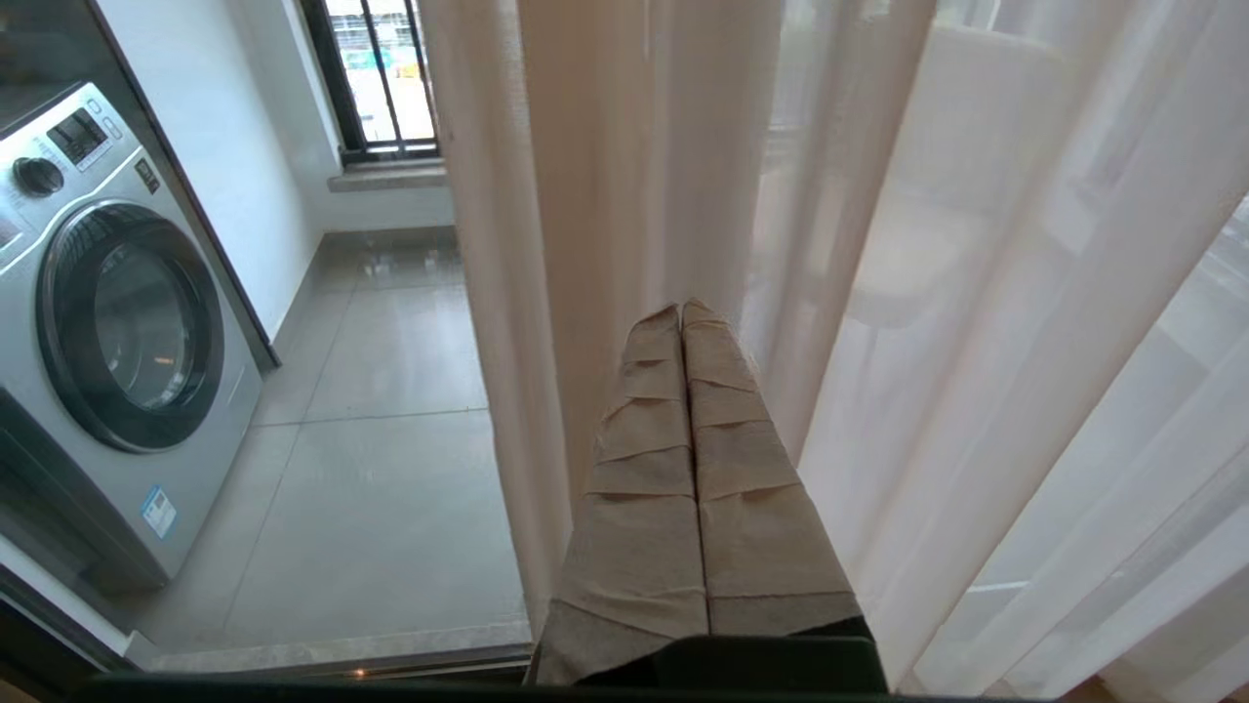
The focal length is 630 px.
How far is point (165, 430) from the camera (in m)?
1.235
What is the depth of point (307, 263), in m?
2.029
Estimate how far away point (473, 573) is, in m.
1.331
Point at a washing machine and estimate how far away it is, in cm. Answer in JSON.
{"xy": [128, 367], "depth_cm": 115.4}
